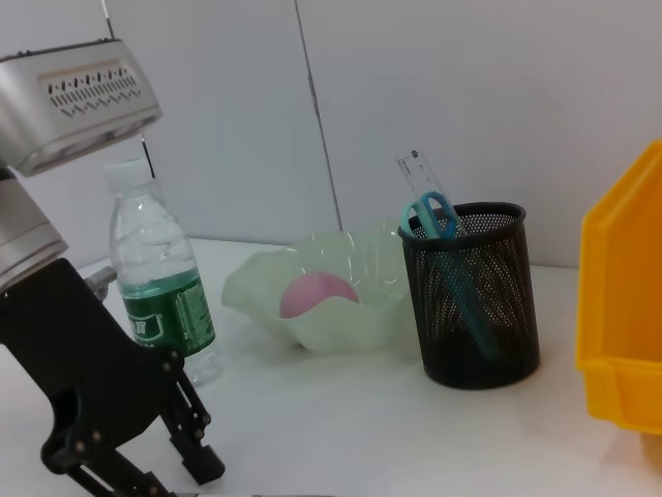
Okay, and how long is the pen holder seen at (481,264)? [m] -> Approximately 0.131 m.
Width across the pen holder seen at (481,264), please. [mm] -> Something like 77 mm.
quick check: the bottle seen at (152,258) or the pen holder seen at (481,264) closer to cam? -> The pen holder is closer to the camera.
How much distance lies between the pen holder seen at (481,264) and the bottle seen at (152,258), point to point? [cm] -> 23.7 cm
